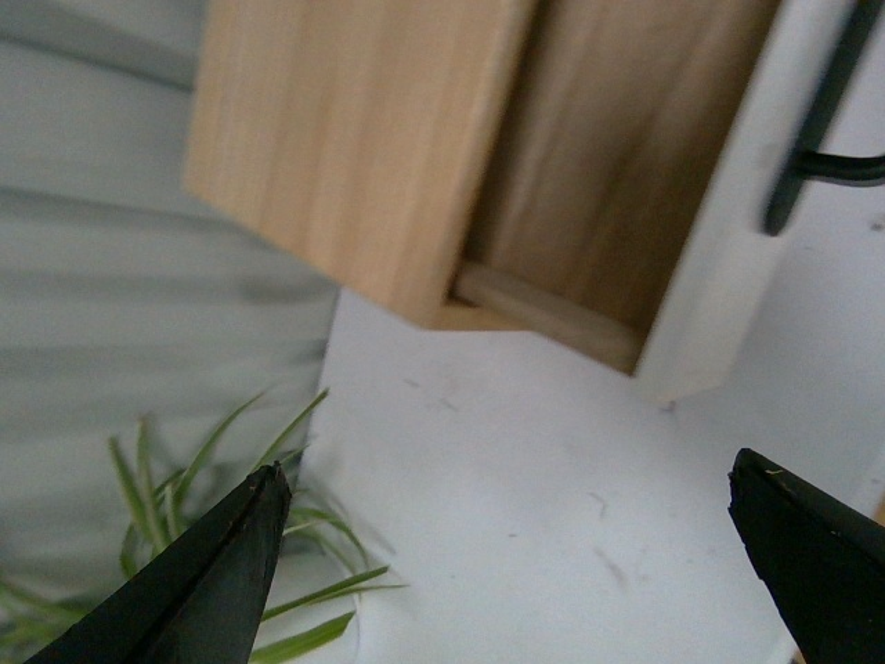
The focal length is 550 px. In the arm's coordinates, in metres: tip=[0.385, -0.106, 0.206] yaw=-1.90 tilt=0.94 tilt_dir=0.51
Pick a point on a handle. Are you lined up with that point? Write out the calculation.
Handle: at (806, 165)
Spot straight below the gripper: (815, 403)
Error right in the picture ≈ 0.029 m
Error up in the picture ≈ 0.080 m
Picture right, in the arm's axes = (cos(yaw), sin(yaw)) = (cos(-1.90), sin(-1.90)) = (-0.323, -0.946)
Picture up, in the arm's axes = (-sin(yaw), cos(yaw)) = (0.946, -0.323)
Move = error right × picture right + error up × picture up = 0.029 × (-0.323, -0.946) + 0.080 × (0.946, -0.323) = (0.066, -0.053) m
Goal = tip + move = (0.385, -0.106) + (0.066, -0.053) = (0.451, -0.159) m
Length of the move = √(0.066² + (-0.053)²) = 0.085 m
Lined up (within 0.02 m)? 0.085 ≥ 0.02, so no
